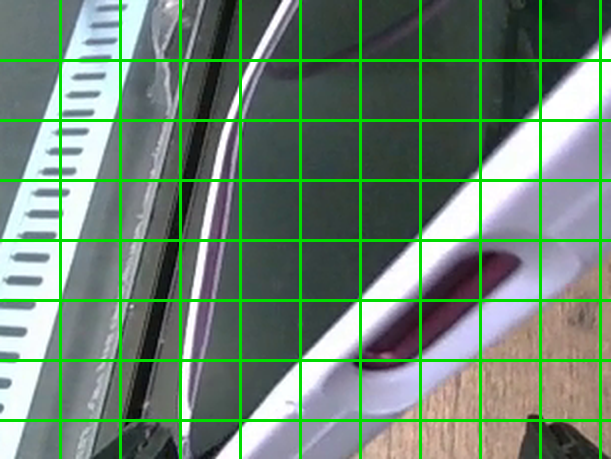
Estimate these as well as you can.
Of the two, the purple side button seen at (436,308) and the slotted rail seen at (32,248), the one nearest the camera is the purple side button.
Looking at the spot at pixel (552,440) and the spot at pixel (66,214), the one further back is the spot at pixel (66,214).
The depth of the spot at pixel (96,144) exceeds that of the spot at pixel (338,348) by 30.8 centimeters.
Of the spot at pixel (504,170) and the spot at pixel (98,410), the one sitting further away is the spot at pixel (98,410).
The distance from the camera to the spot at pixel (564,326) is 29.2 centimeters.
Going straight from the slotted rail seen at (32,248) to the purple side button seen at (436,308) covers 32.2 centimeters.
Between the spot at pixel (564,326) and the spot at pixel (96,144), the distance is 22.6 centimeters.
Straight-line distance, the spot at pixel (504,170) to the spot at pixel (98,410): 29.0 centimeters.
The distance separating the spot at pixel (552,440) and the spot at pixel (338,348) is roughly 3.1 centimeters.
